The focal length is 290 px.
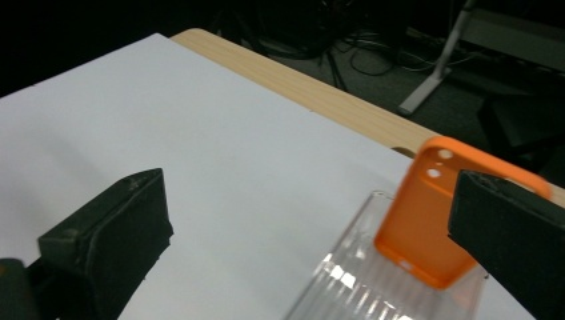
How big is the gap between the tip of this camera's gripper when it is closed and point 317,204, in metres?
0.23

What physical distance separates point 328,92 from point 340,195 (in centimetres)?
22.6

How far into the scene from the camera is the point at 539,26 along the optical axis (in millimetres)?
1160

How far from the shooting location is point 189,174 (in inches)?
14.33

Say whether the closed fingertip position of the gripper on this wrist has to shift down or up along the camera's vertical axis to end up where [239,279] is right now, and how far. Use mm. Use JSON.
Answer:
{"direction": "down", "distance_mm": 110}

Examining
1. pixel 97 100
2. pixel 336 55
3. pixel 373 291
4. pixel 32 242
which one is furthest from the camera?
pixel 336 55

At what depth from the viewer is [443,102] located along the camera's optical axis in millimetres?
1449

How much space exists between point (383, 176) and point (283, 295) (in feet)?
0.61

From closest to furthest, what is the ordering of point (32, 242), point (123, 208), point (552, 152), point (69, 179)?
point (123, 208)
point (32, 242)
point (69, 179)
point (552, 152)

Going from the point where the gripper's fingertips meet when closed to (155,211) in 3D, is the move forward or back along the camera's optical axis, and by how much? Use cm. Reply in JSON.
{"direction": "back", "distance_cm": 3.8}

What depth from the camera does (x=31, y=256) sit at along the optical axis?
29.5cm

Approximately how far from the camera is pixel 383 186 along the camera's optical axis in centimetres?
35.0

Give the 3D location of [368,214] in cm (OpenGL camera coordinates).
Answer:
(9.7, -6.1, -32.5)

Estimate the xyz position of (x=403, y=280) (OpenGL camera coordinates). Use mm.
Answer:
(116, -116, -276)

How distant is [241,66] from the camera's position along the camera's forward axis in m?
0.55

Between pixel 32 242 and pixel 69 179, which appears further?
pixel 69 179

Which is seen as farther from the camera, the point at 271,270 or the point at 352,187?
the point at 352,187

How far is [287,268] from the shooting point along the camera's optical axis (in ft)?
0.94

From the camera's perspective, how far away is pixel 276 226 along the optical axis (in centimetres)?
31.7

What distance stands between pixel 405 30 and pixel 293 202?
150.9cm

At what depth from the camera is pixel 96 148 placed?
0.39 metres

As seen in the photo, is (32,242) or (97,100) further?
(97,100)

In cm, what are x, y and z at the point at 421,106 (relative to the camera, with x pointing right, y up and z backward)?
(69.3, 26.5, -143.0)

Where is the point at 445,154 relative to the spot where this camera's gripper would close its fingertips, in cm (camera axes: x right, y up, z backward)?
(9.8, 1.0, -7.5)

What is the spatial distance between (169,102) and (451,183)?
0.41 metres

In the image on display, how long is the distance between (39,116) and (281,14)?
1371 mm

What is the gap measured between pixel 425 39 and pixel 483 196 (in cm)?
196.8
